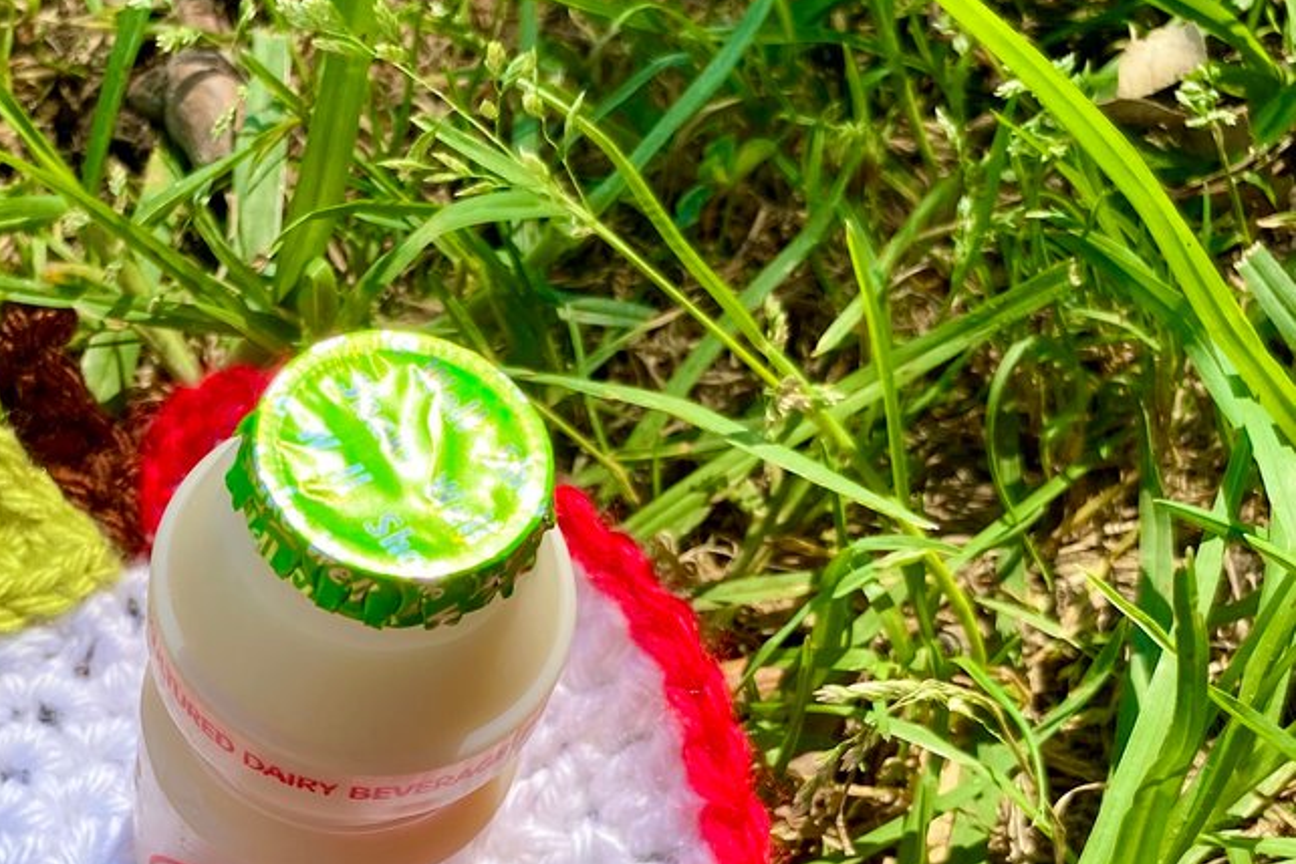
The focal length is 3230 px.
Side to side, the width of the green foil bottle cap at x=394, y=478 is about 2.8 cm.
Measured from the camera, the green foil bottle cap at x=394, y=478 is 28.5 cm away.
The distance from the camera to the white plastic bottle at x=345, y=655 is 29.2 cm.
